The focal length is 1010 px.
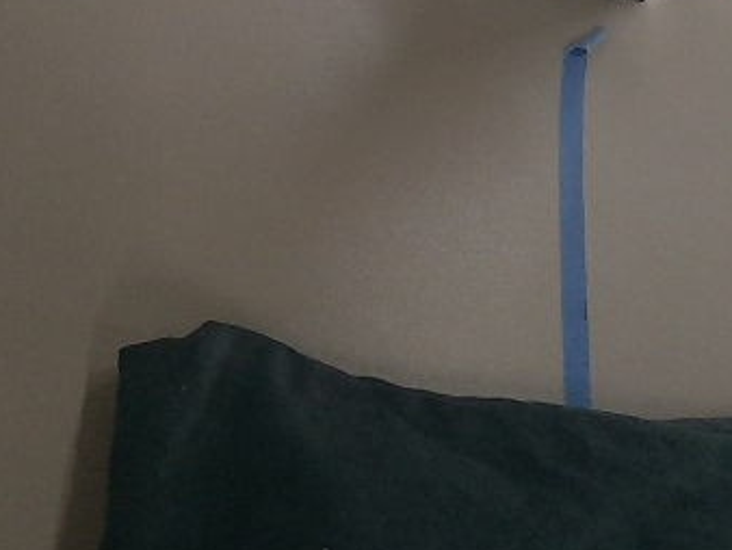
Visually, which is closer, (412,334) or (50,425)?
(50,425)

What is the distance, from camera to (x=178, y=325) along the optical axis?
30.1cm

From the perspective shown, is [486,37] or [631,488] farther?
[486,37]

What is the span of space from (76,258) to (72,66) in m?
0.064

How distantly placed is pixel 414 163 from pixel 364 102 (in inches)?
1.07

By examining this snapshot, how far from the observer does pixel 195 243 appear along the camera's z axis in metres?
0.310

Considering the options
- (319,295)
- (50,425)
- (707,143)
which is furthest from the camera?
(707,143)

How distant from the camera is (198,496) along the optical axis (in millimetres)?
283

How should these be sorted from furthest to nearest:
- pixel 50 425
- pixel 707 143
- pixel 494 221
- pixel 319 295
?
pixel 707 143, pixel 494 221, pixel 319 295, pixel 50 425

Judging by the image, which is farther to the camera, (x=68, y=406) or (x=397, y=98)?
(x=397, y=98)

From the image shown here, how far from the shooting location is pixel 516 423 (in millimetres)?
327

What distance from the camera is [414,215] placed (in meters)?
0.339

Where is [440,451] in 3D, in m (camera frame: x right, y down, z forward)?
(0.023, 0.054, 0.315)

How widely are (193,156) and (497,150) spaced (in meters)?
0.110

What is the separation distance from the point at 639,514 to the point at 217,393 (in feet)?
0.473

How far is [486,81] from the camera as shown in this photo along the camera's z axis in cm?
36.5

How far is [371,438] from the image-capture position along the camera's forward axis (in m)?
0.307

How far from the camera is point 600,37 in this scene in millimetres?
390

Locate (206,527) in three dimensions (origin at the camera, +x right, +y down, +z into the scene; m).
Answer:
(-0.044, 0.069, 0.282)

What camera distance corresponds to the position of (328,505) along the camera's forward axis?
0.297 m

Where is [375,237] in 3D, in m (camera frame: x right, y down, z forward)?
(0.003, -0.013, 0.332)

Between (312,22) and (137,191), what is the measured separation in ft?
0.297

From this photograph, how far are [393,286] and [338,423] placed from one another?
0.164ft
